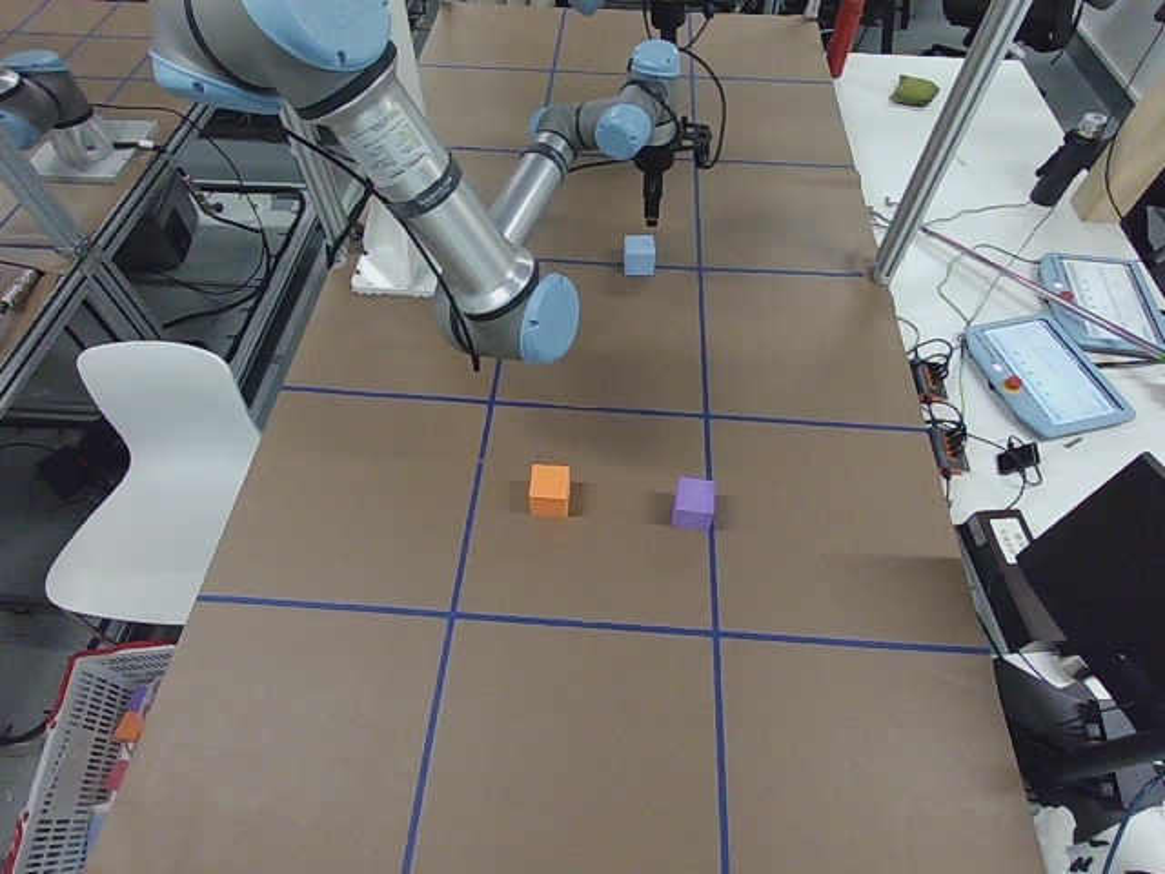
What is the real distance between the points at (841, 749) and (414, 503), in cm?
73.7
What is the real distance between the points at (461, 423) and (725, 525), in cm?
49.8
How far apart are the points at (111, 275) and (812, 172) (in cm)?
171.3
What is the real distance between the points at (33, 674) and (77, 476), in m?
0.562
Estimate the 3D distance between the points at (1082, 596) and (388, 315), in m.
1.251
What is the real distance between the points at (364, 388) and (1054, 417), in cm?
133.9
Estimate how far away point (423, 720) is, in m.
0.934
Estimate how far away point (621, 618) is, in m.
1.016
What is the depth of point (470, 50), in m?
1.993
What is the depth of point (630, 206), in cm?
157.3
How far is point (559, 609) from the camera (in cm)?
102.5
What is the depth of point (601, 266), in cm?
146.1
